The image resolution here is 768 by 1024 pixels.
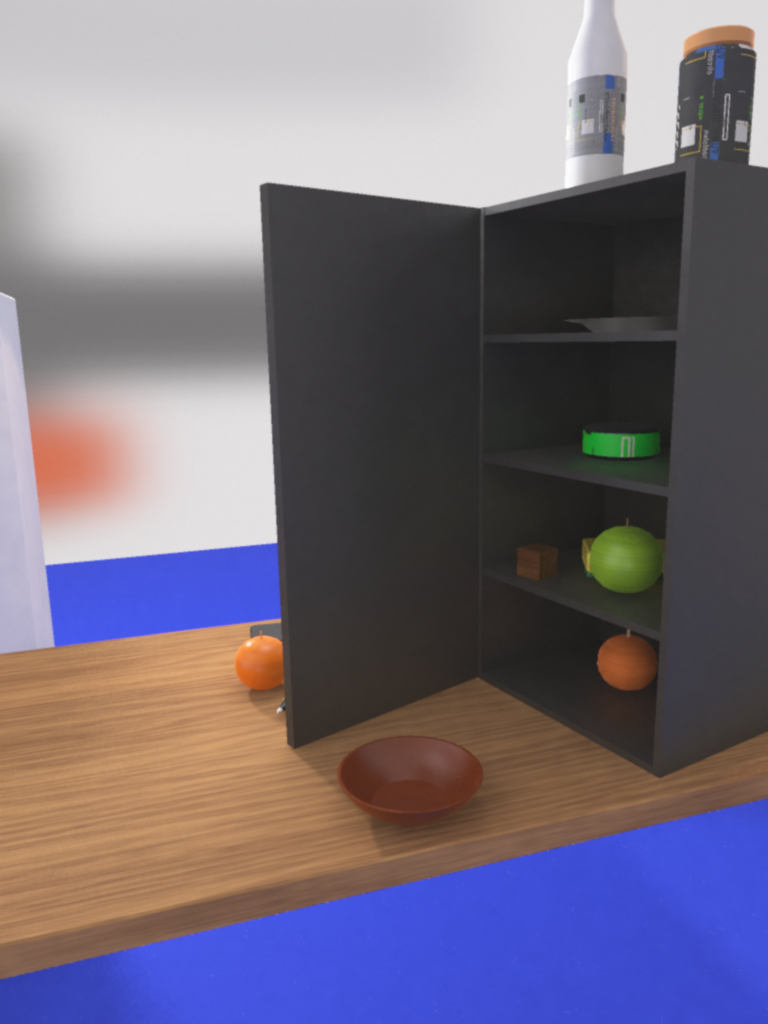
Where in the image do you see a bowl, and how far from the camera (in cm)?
(410, 779), 78.9 cm

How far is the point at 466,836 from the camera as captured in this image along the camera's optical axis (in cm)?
70.4

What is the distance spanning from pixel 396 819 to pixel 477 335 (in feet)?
1.769

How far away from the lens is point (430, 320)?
885mm

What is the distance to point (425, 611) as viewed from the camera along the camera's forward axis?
0.949 m

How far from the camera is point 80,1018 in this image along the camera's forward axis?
5.434 feet

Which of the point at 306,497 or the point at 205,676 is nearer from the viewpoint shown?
the point at 306,497

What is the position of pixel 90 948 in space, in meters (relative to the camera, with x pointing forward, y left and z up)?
(0.609, 0.223, -0.332)

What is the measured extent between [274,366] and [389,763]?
407mm

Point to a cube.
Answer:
(537,561)

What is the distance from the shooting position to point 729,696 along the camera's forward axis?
0.828 meters

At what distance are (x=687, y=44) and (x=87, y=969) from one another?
2.021 meters

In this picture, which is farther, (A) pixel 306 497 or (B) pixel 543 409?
(B) pixel 543 409

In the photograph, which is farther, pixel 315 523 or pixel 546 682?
pixel 546 682

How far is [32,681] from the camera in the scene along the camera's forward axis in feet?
3.439

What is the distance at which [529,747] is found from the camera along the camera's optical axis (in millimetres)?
854

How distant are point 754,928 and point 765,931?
0.023 m

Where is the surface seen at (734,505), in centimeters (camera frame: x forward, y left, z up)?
(77.7, -34.0, 0.6)

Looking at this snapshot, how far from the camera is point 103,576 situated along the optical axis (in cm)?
480.9
